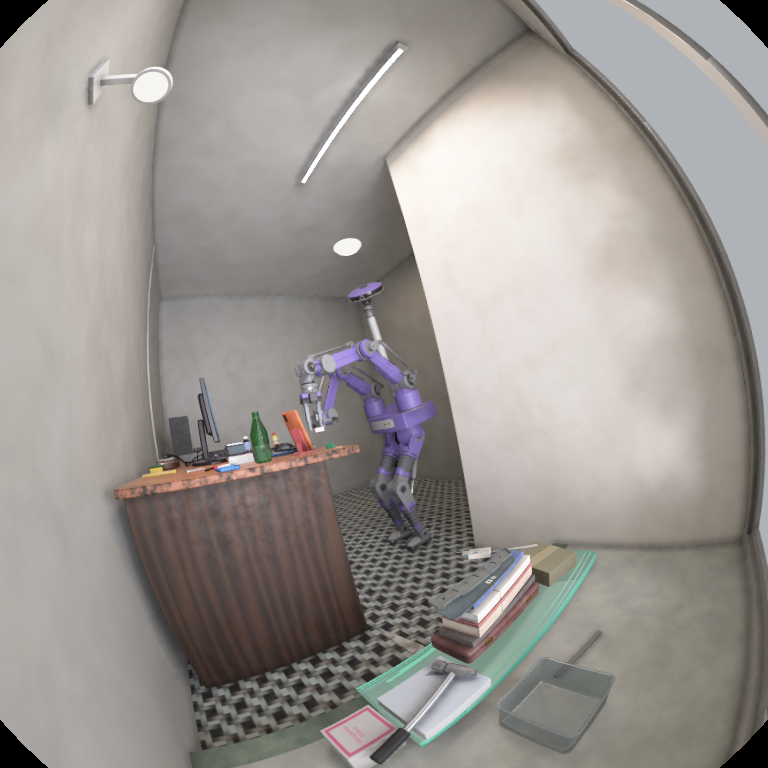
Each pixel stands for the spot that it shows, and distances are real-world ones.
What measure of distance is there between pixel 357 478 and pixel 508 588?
3.240 metres

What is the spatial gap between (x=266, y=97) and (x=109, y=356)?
1.496 meters

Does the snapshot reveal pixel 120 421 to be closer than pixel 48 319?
No

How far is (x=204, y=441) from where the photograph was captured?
1276 millimetres

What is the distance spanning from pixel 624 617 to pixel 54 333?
5.203 ft

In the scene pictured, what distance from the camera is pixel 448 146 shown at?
4.334ft

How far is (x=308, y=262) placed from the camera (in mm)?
3021

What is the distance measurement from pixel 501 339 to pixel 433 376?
1951 mm

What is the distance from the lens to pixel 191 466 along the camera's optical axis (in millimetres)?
1258

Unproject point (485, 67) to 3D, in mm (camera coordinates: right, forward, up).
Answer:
(558, 975, 1740)

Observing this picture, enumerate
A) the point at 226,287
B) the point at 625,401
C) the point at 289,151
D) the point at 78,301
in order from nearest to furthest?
the point at 78,301 → the point at 625,401 → the point at 289,151 → the point at 226,287

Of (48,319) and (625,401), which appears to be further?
(625,401)

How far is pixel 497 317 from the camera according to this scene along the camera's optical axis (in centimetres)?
128.8

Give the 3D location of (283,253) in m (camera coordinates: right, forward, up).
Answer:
(-0.987, 2.725, 1.281)

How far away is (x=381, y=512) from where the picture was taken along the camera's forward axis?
99.16 inches

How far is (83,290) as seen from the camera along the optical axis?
529mm

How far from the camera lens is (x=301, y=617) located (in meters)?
0.815

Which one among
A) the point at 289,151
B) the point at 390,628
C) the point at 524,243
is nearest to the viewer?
the point at 390,628

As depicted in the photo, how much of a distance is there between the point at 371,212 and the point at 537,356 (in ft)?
6.545

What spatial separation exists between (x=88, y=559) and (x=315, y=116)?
214.1cm

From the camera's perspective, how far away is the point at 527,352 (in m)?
1.188

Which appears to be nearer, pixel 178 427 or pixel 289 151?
pixel 289 151

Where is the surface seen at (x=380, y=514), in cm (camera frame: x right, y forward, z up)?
(-3.0, 246.7, -111.5)
